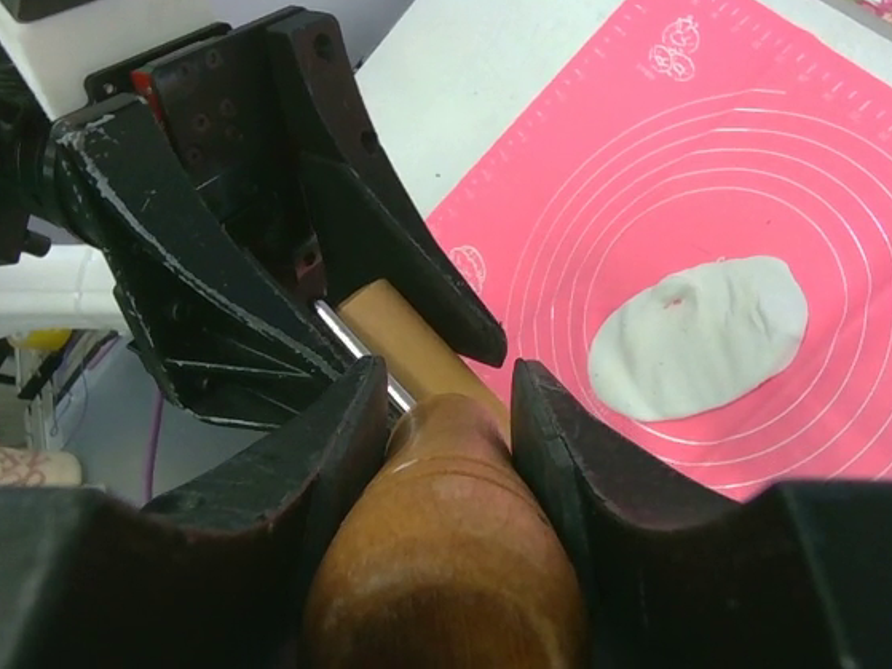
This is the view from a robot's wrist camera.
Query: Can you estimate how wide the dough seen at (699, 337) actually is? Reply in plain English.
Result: Something like 8.0 centimetres.
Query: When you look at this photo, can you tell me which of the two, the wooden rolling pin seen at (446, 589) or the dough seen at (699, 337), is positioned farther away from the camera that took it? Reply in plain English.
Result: The dough lies farther out.
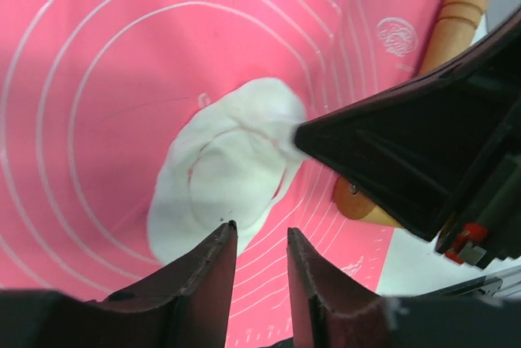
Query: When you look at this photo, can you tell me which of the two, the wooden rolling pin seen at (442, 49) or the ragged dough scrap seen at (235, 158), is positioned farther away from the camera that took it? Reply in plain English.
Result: The wooden rolling pin lies farther out.
